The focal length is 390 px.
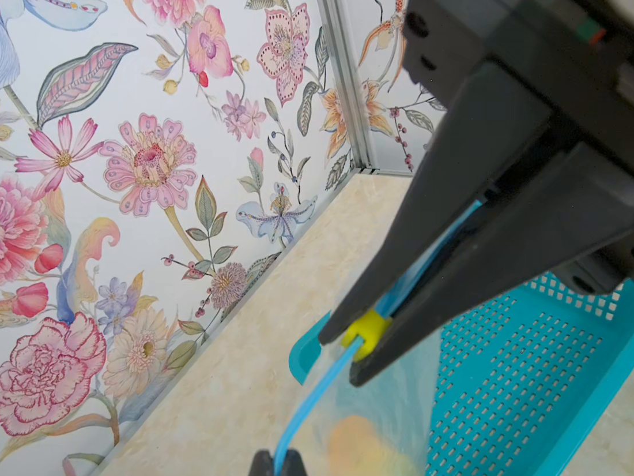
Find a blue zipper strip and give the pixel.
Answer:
(297, 420)

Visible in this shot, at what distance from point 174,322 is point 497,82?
2.031 feet

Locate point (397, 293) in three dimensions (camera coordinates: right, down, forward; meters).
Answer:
(0.022, 0.015, 0.113)

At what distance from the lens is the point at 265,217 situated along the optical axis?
762mm

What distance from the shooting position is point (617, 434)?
1.366ft

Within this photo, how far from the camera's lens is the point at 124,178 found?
1.706 feet

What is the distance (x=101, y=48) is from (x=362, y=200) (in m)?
0.538

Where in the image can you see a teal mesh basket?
(509,396)

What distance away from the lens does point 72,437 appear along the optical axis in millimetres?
510

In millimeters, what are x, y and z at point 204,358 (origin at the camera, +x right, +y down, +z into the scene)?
(-191, 189, 628)

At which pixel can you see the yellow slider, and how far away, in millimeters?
(366, 330), 110 millimeters

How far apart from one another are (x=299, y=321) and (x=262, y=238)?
0.199 metres

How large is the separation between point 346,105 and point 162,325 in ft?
1.990

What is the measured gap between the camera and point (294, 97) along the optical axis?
783mm

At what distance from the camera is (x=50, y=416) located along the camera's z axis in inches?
18.94

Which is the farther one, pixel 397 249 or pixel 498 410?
pixel 498 410

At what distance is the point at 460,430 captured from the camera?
0.451 metres

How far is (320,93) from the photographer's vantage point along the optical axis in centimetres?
84.6

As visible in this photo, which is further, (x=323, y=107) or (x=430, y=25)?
(x=323, y=107)

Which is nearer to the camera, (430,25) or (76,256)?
(430,25)
